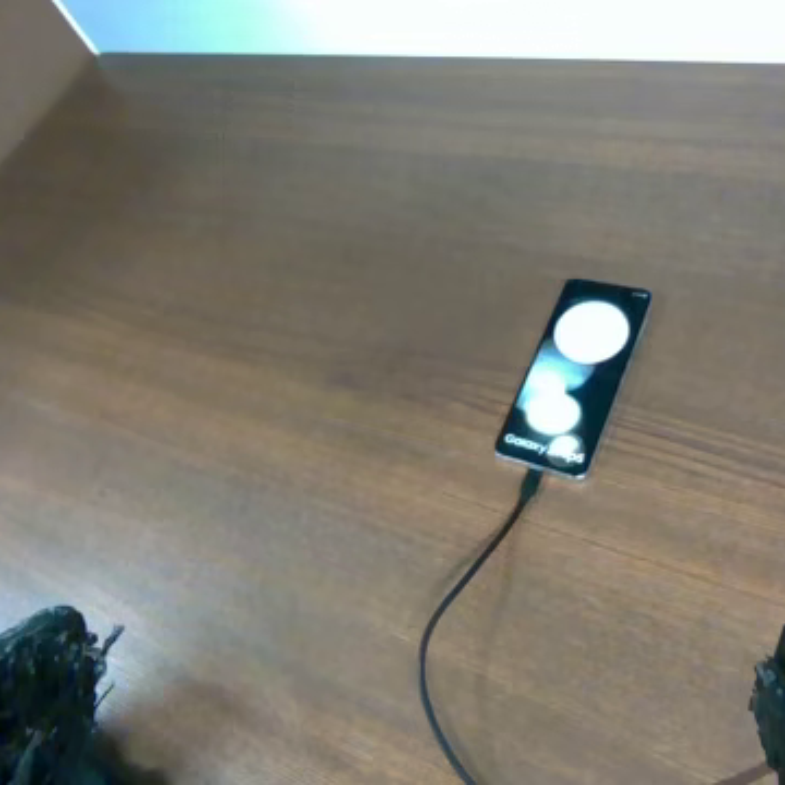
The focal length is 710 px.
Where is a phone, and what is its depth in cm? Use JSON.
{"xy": [552, 432], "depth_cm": 51.6}
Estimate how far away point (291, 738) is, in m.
0.458
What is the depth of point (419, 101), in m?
0.776
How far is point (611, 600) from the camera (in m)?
0.449
